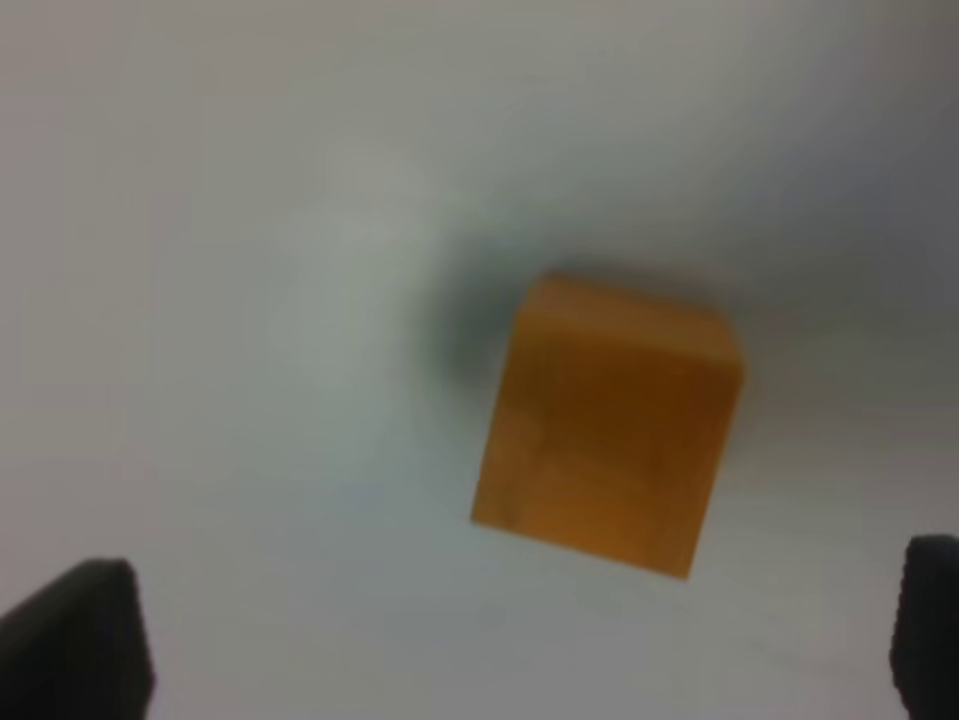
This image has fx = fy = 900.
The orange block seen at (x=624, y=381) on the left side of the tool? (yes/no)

no

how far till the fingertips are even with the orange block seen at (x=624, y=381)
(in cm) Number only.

3.7

